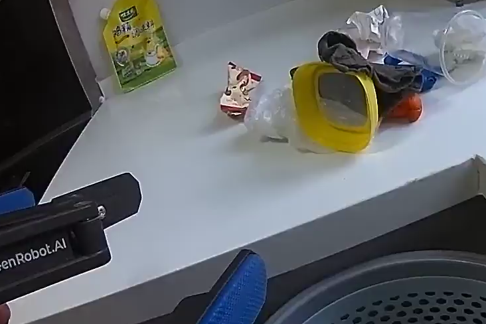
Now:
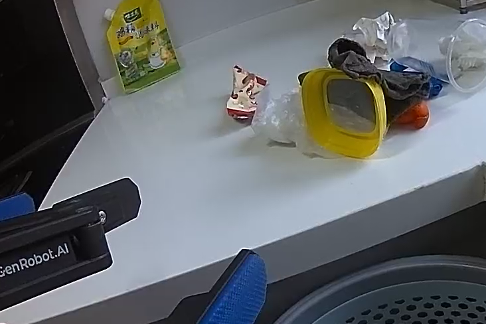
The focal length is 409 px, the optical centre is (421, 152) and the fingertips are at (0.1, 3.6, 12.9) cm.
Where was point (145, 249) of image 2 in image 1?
[143, 245]
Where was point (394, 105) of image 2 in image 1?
[386, 99]
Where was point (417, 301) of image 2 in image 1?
[412, 297]
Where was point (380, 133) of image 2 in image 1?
[371, 127]
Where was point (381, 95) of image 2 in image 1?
[372, 89]
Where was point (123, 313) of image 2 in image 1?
[119, 310]
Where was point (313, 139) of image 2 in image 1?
[306, 134]
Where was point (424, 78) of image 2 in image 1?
[416, 71]
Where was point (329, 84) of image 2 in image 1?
[320, 78]
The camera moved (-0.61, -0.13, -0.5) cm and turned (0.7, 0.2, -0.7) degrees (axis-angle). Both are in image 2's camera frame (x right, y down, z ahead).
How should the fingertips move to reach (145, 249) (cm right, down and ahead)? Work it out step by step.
Same point in image 1: (143, 245)
Lens distortion: too large to triangulate
Depth by eye: about 26.1 cm
Right of the camera: about -21.7 cm
Down from the camera: about 7.6 cm
Offset = (right, down, depth) - fingertips = (-21.7, 7.6, 26.1) - (0.1, 3.6, 12.9) = (-21.8, 4.0, 13.2) cm
Between the fingers? no
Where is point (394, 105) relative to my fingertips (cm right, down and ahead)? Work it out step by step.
Same point in image 1: (386, 99)
Lens distortion: small
Corrected for the turn = (386, 99) rotated by (-0.7, -0.2, 0.7) degrees = (385, 104)
Disparity in x = 385 - 394 = -9 px, too small to triangulate
Depth by eye: about 32.5 cm
Right of the camera = (x - centre x) * depth / focal length = (394 - 421) * 32.5 / 409 = -2.1 cm
Down from the camera = (y - centre y) * depth / focal length = (105 - 152) * 32.5 / 409 = -3.7 cm
Offset = (right, down, depth) - fingertips = (-2.1, -3.7, 32.5) - (0.1, 3.6, 12.9) = (-2.2, -7.3, 19.6) cm
Between the fingers? no
